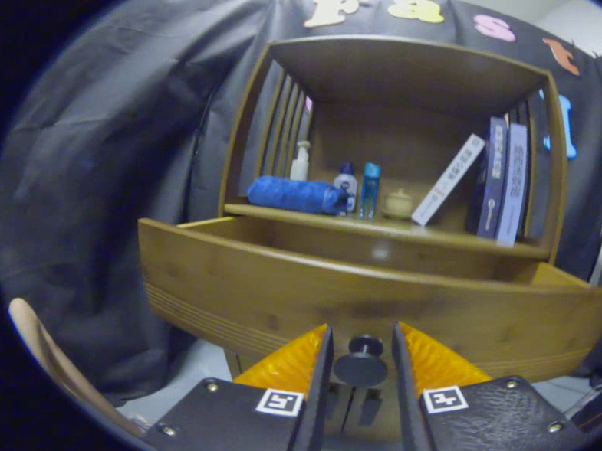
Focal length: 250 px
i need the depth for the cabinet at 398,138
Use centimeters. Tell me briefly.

In camera coordinates, the cabinet at 398,138 has a depth of 63.0 centimeters.

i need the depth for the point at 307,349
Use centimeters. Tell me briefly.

In camera coordinates, the point at 307,349 has a depth of 11.2 centimeters.

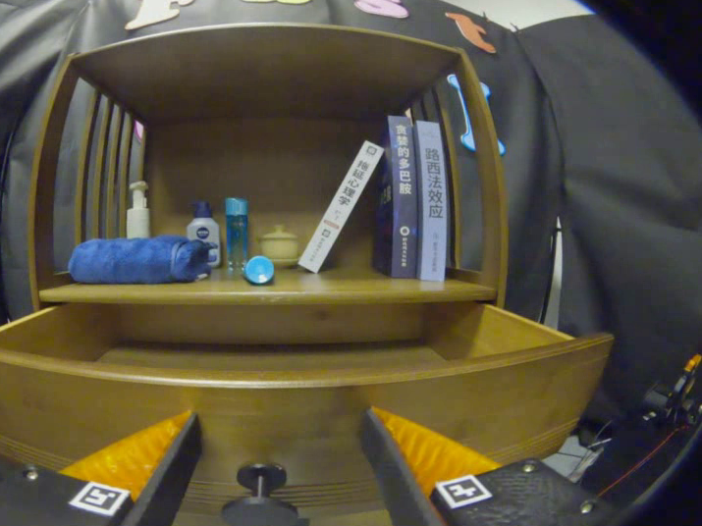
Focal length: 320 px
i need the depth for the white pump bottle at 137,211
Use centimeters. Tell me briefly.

In camera coordinates, the white pump bottle at 137,211 has a depth of 48.1 centimeters.

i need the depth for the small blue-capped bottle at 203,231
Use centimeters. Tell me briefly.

In camera coordinates, the small blue-capped bottle at 203,231 has a depth of 54.0 centimeters.

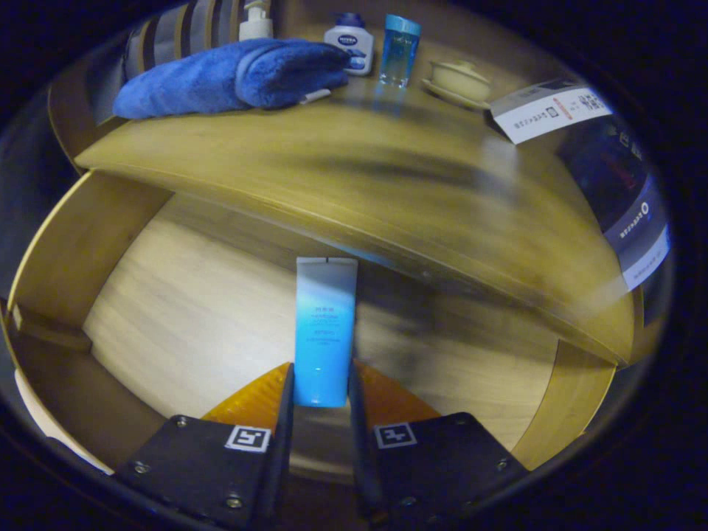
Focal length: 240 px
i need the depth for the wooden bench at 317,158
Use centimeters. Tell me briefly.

In camera coordinates, the wooden bench at 317,158 has a depth of 8.8 centimeters.

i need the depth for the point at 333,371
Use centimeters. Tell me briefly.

In camera coordinates, the point at 333,371 has a depth of 12.7 centimeters.

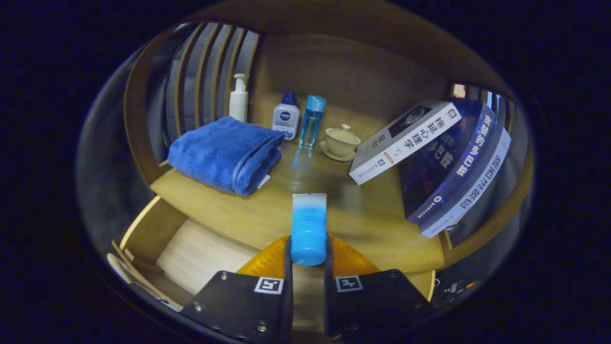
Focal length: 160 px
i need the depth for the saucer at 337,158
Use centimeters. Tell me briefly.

In camera coordinates, the saucer at 337,158 has a depth of 32.9 centimeters.

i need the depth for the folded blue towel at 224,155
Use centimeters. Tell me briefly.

In camera coordinates, the folded blue towel at 224,155 has a depth of 18.6 centimeters.

